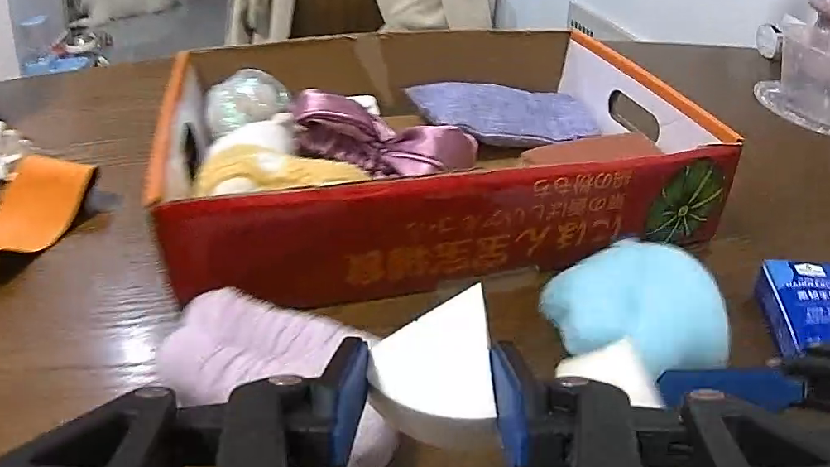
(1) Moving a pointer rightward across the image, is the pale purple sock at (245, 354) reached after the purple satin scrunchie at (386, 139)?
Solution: no
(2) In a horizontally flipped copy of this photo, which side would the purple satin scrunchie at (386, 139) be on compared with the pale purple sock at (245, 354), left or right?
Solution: left
